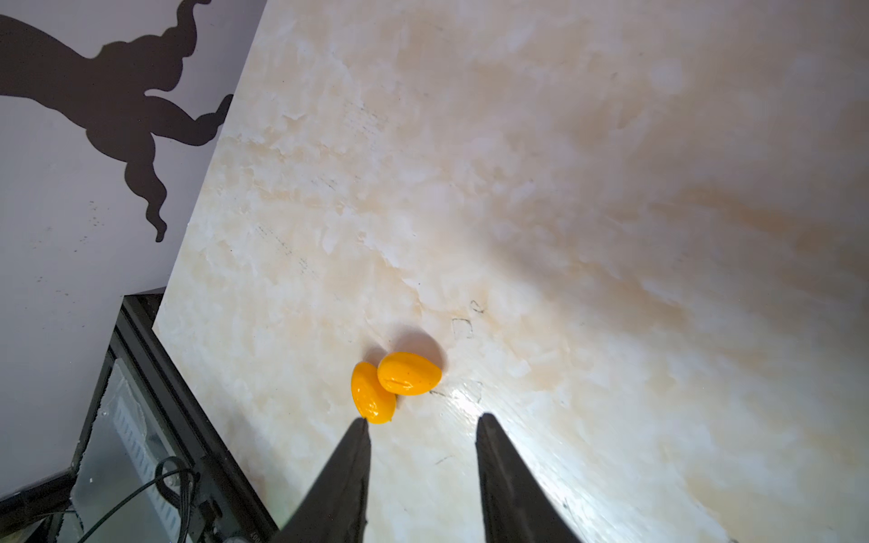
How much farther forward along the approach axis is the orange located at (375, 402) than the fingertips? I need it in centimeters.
7 cm.

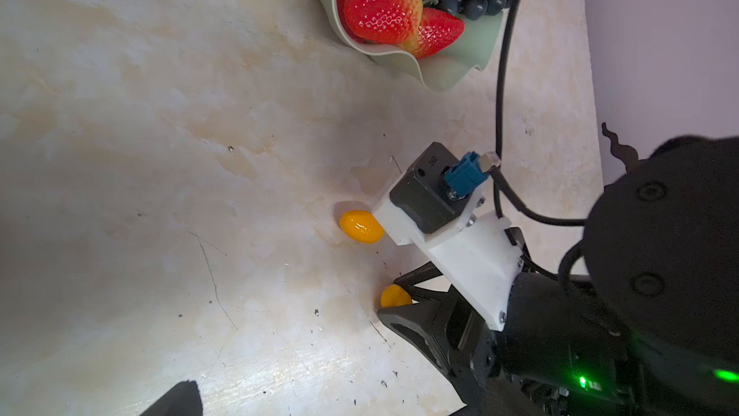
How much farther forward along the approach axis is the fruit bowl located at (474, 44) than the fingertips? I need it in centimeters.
24 cm.

